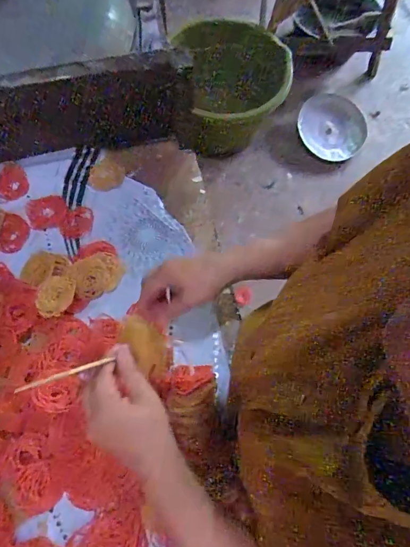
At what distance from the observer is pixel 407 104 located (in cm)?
160.0

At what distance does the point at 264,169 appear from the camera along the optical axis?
4.991 feet

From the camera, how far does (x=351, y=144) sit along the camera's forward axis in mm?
1577

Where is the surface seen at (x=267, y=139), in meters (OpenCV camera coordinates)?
(0.262, -0.557, 1.587)

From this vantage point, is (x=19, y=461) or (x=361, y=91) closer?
(x=19, y=461)

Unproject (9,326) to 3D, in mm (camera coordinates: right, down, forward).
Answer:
(-294, 79, 572)

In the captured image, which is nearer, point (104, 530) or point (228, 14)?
point (104, 530)

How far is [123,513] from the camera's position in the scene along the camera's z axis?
50.3 centimetres

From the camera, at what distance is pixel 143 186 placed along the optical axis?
26.85 inches

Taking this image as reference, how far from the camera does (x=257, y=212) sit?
151.6cm

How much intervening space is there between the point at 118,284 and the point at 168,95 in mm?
1003

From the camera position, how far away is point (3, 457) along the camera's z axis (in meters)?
0.52

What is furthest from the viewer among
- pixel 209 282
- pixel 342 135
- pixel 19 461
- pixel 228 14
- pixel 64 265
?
pixel 228 14

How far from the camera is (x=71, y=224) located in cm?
65.8

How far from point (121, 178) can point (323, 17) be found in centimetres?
124.6

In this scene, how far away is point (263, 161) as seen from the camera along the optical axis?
4.996 ft

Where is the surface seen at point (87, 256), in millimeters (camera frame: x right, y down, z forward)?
(-191, -28, 622)

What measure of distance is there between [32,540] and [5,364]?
23.3cm

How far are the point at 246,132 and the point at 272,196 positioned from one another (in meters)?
0.28

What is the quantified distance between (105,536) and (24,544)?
0.10 metres

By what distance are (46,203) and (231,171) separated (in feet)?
3.08

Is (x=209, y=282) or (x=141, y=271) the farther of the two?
(x=141, y=271)

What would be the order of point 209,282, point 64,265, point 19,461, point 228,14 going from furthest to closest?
point 228,14
point 64,265
point 19,461
point 209,282
